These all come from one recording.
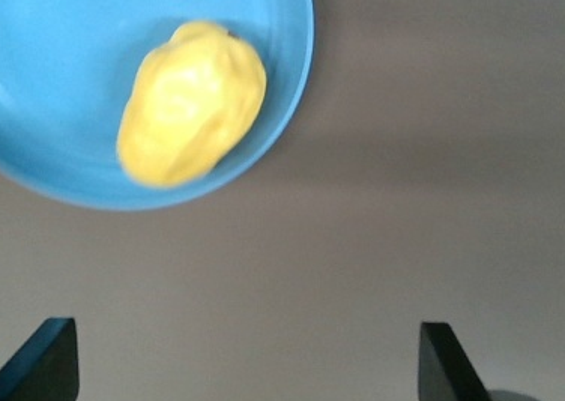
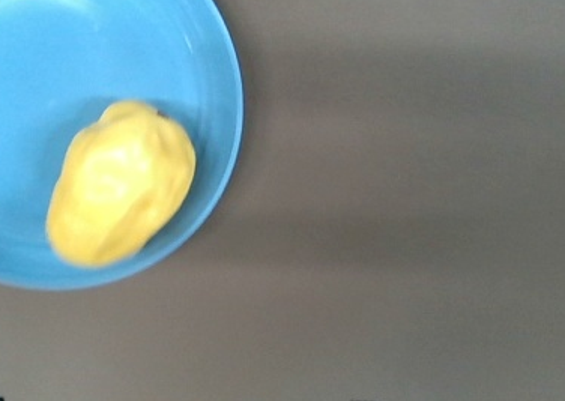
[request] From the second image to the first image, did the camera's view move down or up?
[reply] down
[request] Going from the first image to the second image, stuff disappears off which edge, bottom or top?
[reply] bottom
